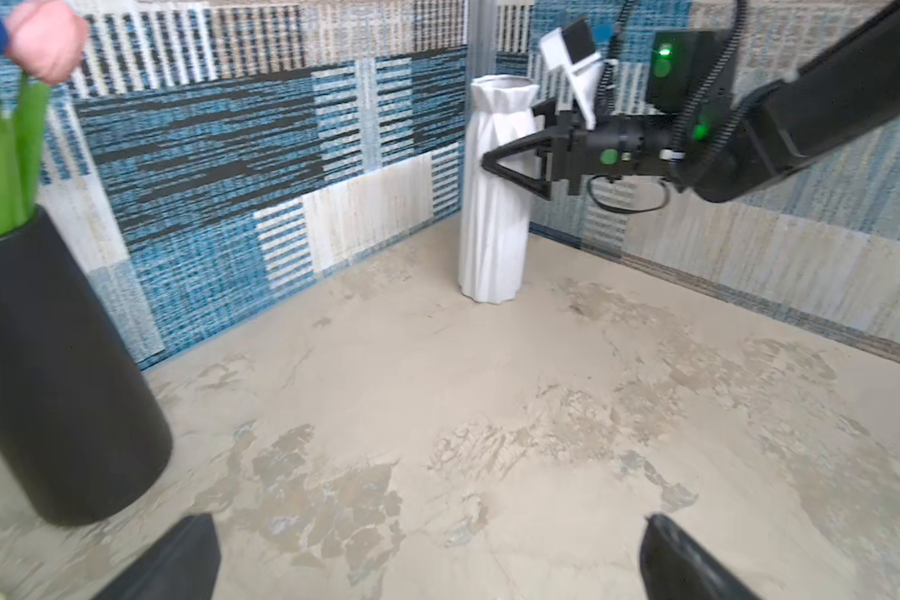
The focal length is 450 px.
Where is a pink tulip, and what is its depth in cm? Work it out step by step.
Pixel: (46, 28)
Opposite edges: (21, 67), (70, 8)
Size in the image = sqrt((70 - 21)^2 + (67 - 8)^2) = 77 px
Physical size: about 4.2 cm
Depth = focal length * physical size / size in the image = 450 * 4.2 / 77 = 24.5 cm
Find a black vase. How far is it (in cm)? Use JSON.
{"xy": [6, 301], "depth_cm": 25.8}
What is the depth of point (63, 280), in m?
0.285
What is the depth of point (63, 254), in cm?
28.8
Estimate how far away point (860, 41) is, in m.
0.299
